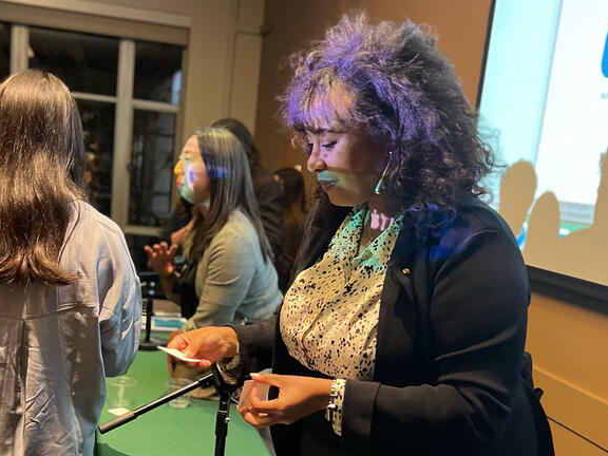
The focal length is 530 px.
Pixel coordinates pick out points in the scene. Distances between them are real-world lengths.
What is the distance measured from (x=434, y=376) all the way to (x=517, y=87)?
159 cm

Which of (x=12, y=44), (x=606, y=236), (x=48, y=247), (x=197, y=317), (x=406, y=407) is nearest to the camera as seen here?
(x=406, y=407)

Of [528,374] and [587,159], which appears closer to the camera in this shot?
[528,374]

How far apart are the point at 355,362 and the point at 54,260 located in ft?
2.26

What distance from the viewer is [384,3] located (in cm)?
336

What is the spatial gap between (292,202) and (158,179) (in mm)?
3025

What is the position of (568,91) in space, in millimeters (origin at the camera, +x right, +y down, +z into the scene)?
(892, -462, 1847)

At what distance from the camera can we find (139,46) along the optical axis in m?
5.59

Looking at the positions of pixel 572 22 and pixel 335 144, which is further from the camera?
pixel 572 22

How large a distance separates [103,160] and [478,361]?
5482 millimetres

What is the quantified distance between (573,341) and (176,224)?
2.31 metres

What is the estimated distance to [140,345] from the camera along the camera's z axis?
246 centimetres

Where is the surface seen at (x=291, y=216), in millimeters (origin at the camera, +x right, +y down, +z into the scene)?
(-73, -65, 3110)

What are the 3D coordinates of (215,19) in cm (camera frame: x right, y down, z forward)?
(-94, -221, 561)

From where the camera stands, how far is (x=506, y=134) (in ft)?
7.07

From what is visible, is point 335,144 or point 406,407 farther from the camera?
point 335,144

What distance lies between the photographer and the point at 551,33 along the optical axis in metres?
1.95

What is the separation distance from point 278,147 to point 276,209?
90.9 inches

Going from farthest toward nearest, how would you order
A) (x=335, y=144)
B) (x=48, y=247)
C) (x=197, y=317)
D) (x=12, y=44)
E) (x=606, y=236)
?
1. (x=12, y=44)
2. (x=197, y=317)
3. (x=606, y=236)
4. (x=48, y=247)
5. (x=335, y=144)

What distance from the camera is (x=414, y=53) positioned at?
36.5 inches

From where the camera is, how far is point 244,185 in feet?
7.18

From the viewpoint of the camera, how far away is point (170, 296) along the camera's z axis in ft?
7.85

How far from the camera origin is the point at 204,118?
18.7 ft
